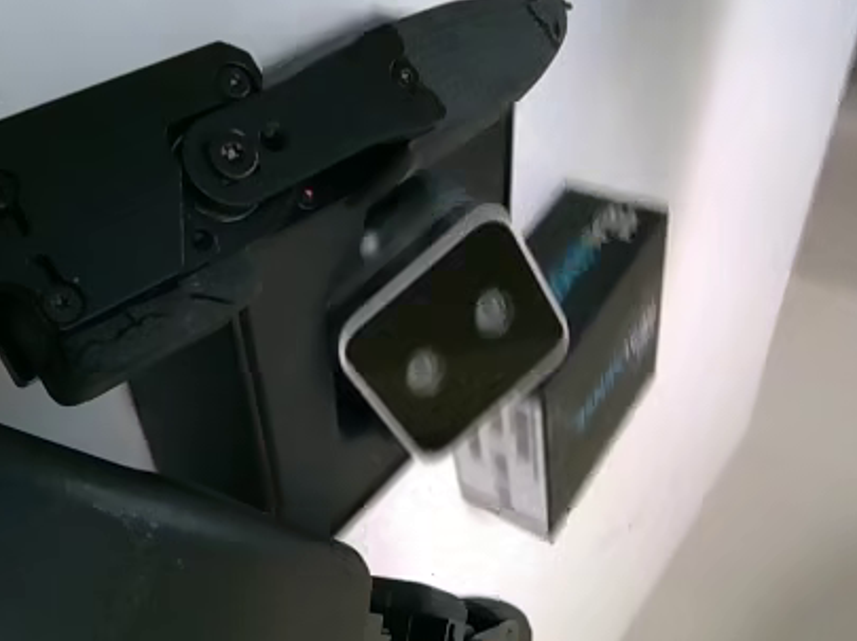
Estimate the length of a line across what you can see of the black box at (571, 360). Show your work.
Actual size ~ 12.2 cm
Edge pixels: (518, 520), (625, 201)
Size in pixels = sqrt((625 - 518)**2 + (520 - 201)**2) = 336 px
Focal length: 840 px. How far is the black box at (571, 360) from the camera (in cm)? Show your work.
Distance from the camera = focal length * actual size / size in pixels = 840 * 12.2 / 336 = 30.5 cm
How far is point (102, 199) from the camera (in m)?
0.08
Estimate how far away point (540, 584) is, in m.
0.46
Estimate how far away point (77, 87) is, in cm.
14.0
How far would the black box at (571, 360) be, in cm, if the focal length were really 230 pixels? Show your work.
Distance from the camera = focal length * actual size / size in pixels = 230 * 12.2 / 336 = 8.4 cm
